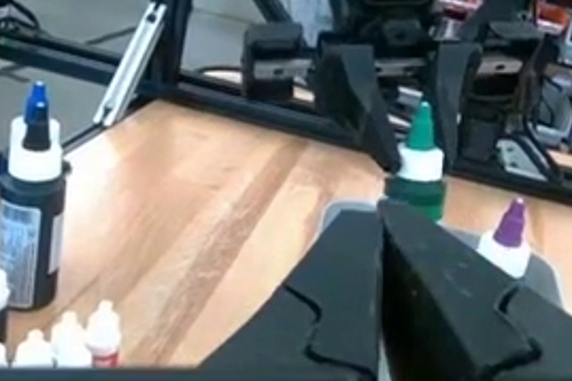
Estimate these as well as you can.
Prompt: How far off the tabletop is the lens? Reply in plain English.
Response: It's 10.1 inches up.

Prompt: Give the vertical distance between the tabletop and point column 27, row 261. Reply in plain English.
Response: It's 1.4 inches up.

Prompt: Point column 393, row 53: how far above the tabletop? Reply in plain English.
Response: Its height is 6.8 inches.

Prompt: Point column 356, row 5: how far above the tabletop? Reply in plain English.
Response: Its height is 7.8 inches.

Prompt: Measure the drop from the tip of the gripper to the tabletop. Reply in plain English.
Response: The drop is 8.3 inches.

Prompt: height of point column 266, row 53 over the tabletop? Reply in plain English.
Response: Its height is 6.5 inches.

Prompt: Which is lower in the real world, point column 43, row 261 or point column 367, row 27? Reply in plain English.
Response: Point column 43, row 261 is lower.

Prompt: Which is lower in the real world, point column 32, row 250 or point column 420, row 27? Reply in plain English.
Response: It's point column 32, row 250.

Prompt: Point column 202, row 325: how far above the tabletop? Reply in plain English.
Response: Its height is 0.0 inches.

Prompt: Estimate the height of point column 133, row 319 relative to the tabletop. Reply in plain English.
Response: It's 0.0 inches up.

